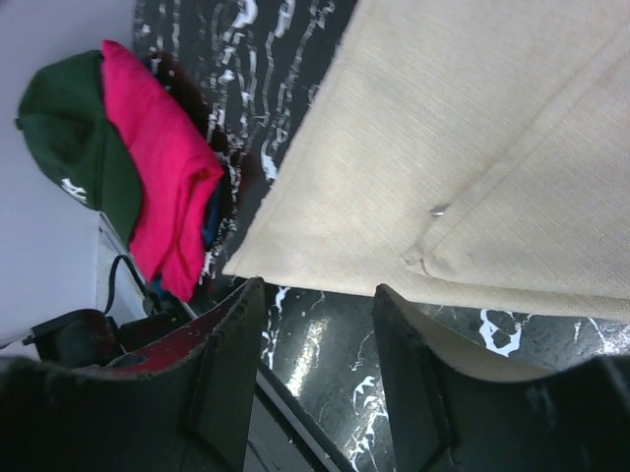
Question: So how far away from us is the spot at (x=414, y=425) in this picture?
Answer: Approximately 83 millimetres.

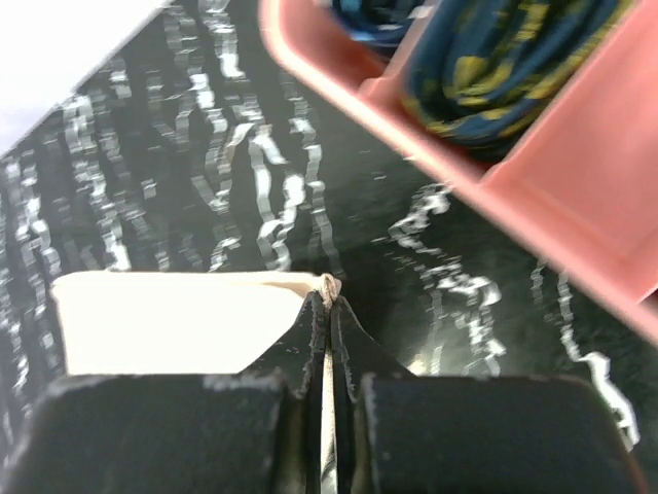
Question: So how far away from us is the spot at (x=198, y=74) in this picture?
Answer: Approximately 312 millimetres.

